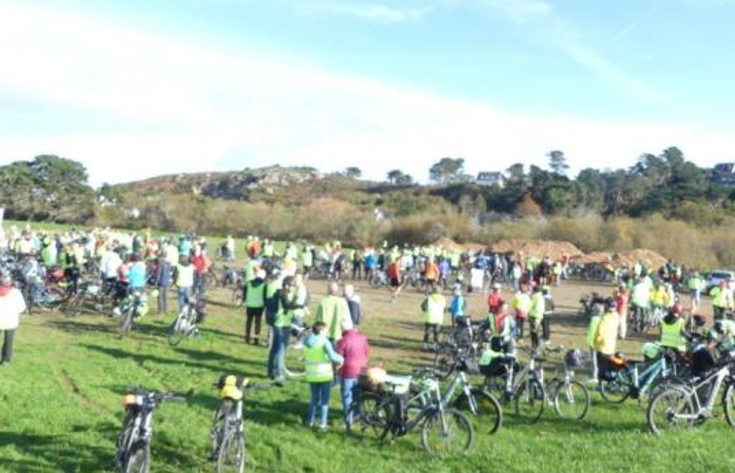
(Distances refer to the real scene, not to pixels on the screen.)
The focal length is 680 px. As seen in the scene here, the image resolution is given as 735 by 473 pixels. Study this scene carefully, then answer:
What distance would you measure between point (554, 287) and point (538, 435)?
25.5 m

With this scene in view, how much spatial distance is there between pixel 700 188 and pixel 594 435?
77.4 meters

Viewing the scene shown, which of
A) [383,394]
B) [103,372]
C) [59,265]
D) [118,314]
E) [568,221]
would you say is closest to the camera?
[383,394]

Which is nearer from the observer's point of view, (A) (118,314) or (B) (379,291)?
(A) (118,314)

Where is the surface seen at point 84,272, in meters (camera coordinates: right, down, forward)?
(-9.46, 1.19, 23.23)

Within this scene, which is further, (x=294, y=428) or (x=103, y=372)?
(x=103, y=372)

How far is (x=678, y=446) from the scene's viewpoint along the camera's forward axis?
8.08 meters

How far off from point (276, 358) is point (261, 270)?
496 cm

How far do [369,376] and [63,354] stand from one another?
24.1ft

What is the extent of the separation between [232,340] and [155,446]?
7.21 m

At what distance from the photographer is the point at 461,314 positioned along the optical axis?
1570 cm

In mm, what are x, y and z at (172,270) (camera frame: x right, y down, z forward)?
(-5765, 1013, 20406)

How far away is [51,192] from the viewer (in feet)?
256

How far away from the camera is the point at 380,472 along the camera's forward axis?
7.64 meters

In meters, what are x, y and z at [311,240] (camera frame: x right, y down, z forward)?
(-5.43, 0.41, 67.20)

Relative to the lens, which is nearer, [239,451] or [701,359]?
[239,451]

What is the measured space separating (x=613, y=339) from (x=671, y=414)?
82.3 inches

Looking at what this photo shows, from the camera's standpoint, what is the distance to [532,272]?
33.4 metres

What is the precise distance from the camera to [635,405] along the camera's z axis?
10.9 m

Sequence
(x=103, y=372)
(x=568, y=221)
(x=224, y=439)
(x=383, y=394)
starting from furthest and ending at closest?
(x=568, y=221)
(x=103, y=372)
(x=383, y=394)
(x=224, y=439)

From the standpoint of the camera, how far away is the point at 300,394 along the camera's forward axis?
11099 mm

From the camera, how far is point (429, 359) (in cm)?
1478

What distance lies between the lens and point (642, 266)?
3630 centimetres
